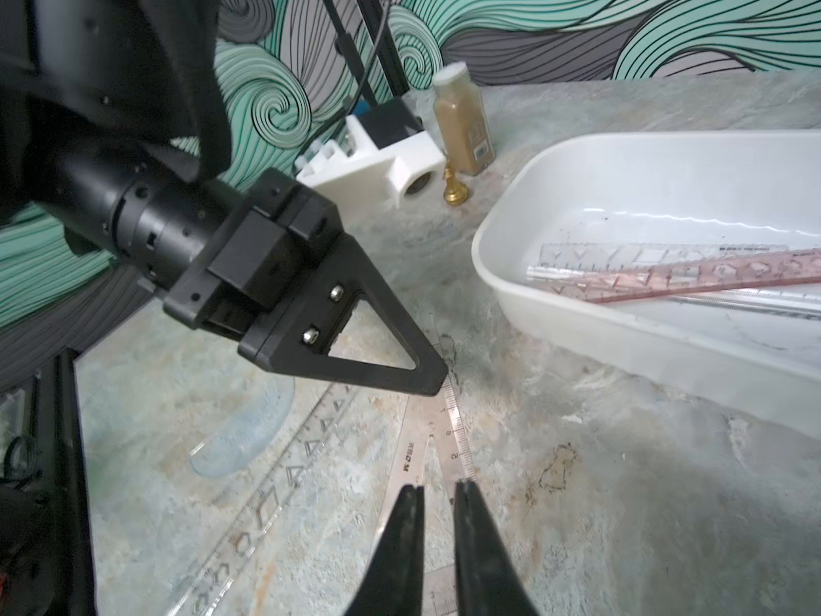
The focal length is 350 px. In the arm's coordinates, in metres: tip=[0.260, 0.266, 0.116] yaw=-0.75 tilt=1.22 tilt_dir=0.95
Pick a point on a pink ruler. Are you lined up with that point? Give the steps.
Pink ruler: at (742, 270)
Going straight down, the gripper lands at: (510, 565)
Offset right in the image: about 0.171 m
Offset up in the image: about 0.140 m
Image right, in the arm's axes = (cos(yaw), sin(yaw)) = (cos(-0.75), sin(-0.75)) = (0.732, -0.682)
Image up, in the arm's axes = (-sin(yaw), cos(yaw)) = (0.682, 0.732)
Move = offset right * image right + offset up * image up = 0.171 * (0.732, -0.682) + 0.140 * (0.682, 0.732) = (0.221, -0.014) m
Target = tip + move = (0.260, 0.266) + (0.221, -0.014) = (0.481, 0.252) m
Length of the move = sqrt(0.221^2 + (-0.014)^2) = 0.221 m
Lined up (within 0.02 m)? 0.221 >= 0.02, so no
